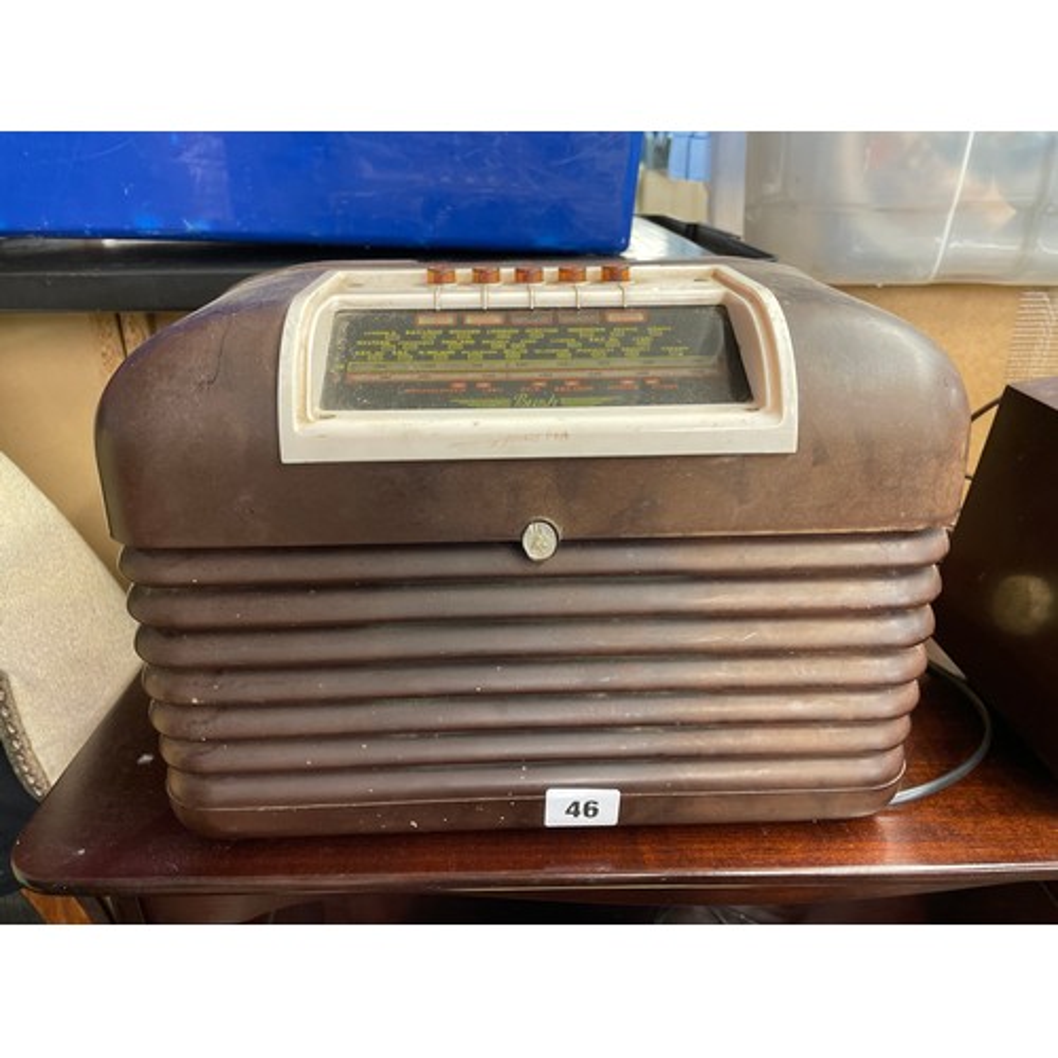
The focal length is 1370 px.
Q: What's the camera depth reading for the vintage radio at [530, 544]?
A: Roughly 52.3 centimeters.
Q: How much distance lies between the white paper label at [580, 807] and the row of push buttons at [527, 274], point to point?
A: Roughly 22.2 centimeters.
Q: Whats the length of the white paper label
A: Roughly 3.1 centimeters.
